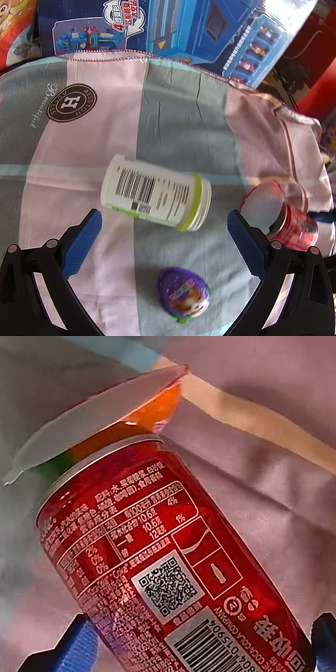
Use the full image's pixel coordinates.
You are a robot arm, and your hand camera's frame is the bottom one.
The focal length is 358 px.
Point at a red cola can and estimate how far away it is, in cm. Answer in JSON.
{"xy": [175, 596], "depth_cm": 9.0}
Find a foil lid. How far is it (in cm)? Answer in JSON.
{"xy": [100, 423], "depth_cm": 9.9}
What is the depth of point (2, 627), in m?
0.132
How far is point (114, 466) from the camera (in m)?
0.095
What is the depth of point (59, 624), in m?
0.137
